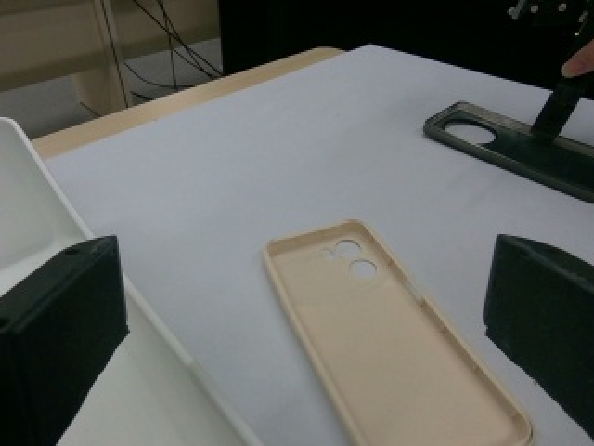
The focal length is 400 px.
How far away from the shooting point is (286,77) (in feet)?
1.805

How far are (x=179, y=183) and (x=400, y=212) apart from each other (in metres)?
0.188

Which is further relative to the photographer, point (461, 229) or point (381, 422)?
point (461, 229)

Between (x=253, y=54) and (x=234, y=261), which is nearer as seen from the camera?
(x=234, y=261)

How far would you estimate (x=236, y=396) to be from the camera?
0.667 ft

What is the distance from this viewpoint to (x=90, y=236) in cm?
15.4

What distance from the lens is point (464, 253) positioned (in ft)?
0.959

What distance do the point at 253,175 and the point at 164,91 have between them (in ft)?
6.569

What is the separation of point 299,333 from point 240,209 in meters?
0.128

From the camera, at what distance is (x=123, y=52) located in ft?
5.230

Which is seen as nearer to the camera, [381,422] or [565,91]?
[381,422]

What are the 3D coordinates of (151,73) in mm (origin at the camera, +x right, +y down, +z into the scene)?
(-811, -832, 2188)

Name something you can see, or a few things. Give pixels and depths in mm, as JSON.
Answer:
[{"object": "beige phone case", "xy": [390, 335], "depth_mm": 236}]

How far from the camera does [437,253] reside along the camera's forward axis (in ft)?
0.955

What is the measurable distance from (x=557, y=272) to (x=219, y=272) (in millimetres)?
218

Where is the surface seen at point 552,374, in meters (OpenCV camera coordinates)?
(0.048, 0.029, 0.079)

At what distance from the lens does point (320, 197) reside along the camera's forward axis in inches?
13.32

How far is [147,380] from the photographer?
205mm
